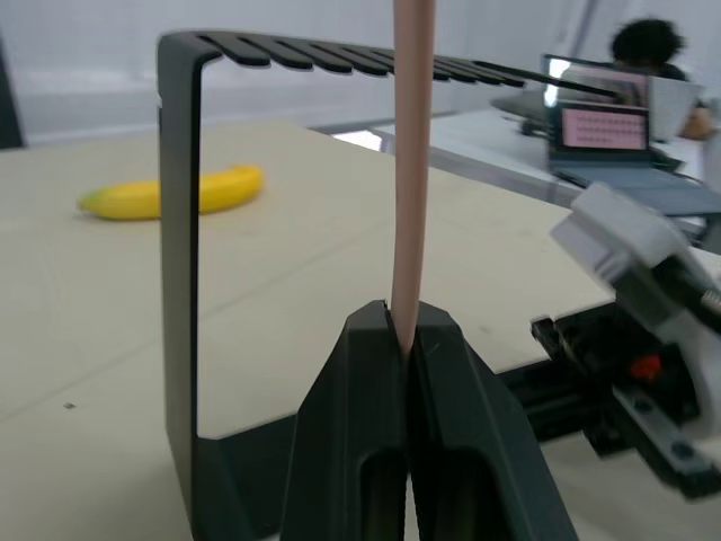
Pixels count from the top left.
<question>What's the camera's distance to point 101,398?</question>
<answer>Approximately 223 millimeters.</answer>
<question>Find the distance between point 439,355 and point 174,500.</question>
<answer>Approximately 163 millimeters.</answer>
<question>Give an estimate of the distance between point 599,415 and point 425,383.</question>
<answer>Approximately 145 millimeters.</answer>
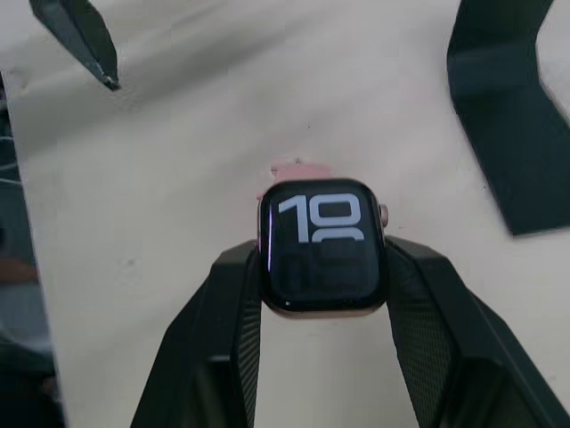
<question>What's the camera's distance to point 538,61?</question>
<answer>Approximately 204 millimeters.</answer>
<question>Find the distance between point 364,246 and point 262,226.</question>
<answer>Approximately 28 millimeters.</answer>
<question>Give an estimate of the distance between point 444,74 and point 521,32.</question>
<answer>Approximately 43 millimeters.</answer>
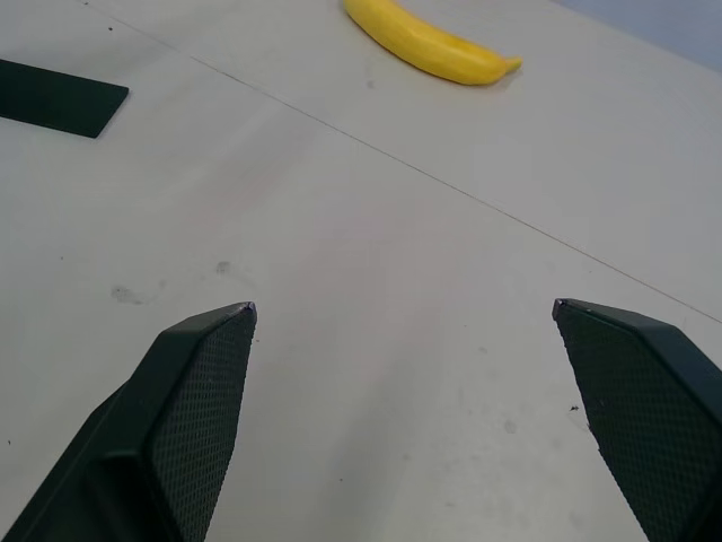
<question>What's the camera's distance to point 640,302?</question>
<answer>Approximately 289 millimeters.</answer>
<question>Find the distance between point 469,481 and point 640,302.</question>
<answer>Approximately 175 millimeters.</answer>
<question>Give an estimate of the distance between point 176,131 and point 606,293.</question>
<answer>Approximately 308 millimeters.</answer>
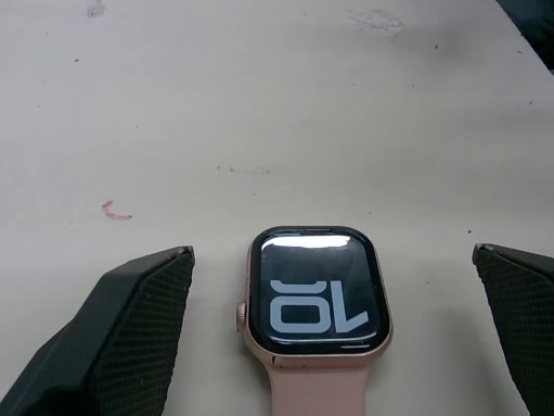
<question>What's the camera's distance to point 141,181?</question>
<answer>Approximately 139 millimeters.</answer>
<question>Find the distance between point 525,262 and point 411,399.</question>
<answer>Approximately 41 millimeters.</answer>
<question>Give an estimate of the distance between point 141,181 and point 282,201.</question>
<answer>Approximately 45 millimeters.</answer>
